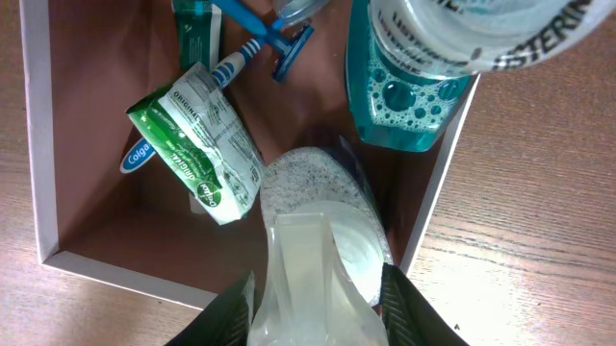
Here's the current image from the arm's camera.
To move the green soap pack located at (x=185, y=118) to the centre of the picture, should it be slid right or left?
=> Right
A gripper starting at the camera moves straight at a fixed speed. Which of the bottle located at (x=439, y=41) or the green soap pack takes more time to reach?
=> The green soap pack
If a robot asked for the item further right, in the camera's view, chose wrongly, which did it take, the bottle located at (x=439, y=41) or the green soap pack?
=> The green soap pack
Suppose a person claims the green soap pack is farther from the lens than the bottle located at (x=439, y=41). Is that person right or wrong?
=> Right
